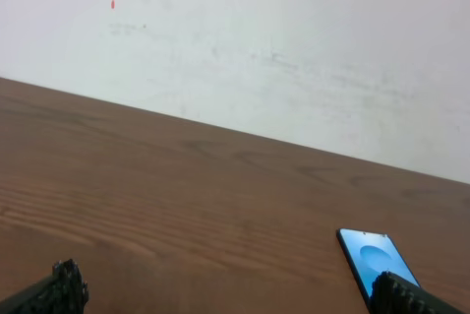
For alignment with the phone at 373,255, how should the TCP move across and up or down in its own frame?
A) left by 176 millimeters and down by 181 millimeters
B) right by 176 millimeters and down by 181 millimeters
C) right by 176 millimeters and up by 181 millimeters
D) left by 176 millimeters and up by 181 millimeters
B
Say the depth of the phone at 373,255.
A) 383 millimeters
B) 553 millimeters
A
